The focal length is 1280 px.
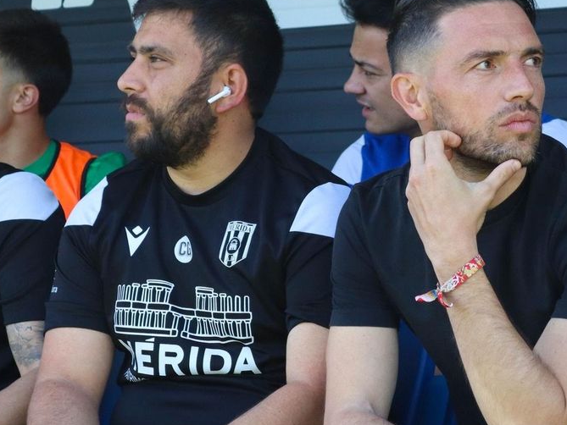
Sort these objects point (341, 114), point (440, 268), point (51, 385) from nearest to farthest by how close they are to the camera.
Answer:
point (440, 268), point (51, 385), point (341, 114)

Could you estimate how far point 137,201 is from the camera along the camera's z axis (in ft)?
10.3

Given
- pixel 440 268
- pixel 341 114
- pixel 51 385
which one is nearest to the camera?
pixel 440 268

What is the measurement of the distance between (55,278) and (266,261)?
55 centimetres

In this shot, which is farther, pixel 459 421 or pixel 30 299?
pixel 30 299

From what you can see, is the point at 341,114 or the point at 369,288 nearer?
the point at 369,288

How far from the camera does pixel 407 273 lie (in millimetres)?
2604

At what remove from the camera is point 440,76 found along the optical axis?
2673 millimetres

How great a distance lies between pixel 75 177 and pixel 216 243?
1.71 m

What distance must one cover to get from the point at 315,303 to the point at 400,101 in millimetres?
486

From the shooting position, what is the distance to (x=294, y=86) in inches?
184

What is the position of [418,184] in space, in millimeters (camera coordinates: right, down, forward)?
(264, -56, 2508)

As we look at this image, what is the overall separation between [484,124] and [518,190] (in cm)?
15

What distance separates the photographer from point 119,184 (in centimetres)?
319

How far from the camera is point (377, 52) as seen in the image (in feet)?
13.6

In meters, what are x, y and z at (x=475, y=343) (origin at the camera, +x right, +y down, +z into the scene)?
(0.35, 0.24, 2.30)

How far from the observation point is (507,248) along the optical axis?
252 cm

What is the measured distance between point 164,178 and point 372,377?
2.84ft

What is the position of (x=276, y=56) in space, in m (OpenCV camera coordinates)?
(-0.02, -0.41, 3.37)

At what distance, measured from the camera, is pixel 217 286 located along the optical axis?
9.60ft

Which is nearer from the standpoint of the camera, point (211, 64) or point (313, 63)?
point (211, 64)

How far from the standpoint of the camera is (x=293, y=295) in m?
2.86

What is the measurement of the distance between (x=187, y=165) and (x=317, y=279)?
1.54 ft
